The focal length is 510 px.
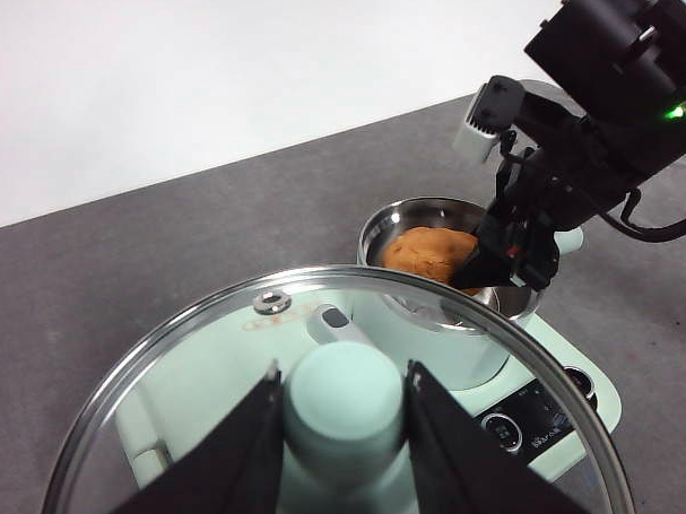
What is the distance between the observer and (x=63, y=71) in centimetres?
56.2

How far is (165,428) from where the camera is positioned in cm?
37.2

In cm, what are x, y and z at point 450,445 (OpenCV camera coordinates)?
(1.8, 3.1, 8.5)

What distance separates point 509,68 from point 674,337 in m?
0.618

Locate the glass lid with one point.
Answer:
(179, 372)

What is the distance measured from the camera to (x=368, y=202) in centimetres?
70.8

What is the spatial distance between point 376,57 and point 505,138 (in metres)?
0.509

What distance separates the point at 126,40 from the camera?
1.898 ft

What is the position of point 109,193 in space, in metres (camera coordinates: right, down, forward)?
(-0.308, -0.083, 0.681)

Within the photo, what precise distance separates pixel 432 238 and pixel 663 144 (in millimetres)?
202

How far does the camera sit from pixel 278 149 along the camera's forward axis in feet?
2.600

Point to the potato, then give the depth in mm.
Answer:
(428, 253), 441 mm

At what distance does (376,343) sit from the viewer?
0.404 metres

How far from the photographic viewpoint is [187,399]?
36.6 cm

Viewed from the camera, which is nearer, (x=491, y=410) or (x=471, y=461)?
(x=471, y=461)

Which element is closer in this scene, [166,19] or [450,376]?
[450,376]

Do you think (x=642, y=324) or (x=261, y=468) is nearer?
(x=261, y=468)

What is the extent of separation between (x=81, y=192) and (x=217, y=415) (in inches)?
16.96

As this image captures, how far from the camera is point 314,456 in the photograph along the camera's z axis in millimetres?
101
